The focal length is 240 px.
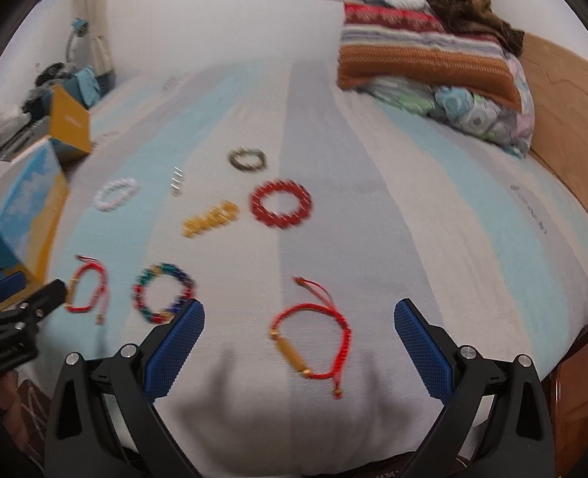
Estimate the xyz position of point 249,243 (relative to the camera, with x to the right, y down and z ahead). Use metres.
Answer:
(-0.045, 0.004, 0.231)

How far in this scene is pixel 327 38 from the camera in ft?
2.691

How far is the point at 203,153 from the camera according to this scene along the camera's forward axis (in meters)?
0.350

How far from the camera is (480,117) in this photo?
47.1 cm

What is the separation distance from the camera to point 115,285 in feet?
0.613

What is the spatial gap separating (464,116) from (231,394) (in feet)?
2.714

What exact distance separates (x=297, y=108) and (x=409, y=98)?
411 mm

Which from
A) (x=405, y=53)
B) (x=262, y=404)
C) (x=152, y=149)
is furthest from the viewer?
(x=405, y=53)

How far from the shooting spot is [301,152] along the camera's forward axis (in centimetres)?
35.4

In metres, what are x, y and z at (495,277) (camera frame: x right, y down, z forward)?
(0.246, 0.048, 0.207)

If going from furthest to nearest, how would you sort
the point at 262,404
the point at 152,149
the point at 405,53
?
1. the point at 405,53
2. the point at 152,149
3. the point at 262,404

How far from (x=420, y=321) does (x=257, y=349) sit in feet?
0.407

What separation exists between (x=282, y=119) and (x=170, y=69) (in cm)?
95.2

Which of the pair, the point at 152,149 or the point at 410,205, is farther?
the point at 152,149

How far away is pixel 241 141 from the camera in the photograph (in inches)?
14.86

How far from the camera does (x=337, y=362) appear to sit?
0.159 meters

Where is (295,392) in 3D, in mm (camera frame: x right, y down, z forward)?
(0, 111, 145)

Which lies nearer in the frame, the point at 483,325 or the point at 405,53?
the point at 483,325

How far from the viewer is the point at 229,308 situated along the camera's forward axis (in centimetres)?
18.6

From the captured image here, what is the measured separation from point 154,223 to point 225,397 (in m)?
0.203

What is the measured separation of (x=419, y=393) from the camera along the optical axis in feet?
0.453

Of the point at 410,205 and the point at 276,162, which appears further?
the point at 276,162

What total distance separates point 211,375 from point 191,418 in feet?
0.135
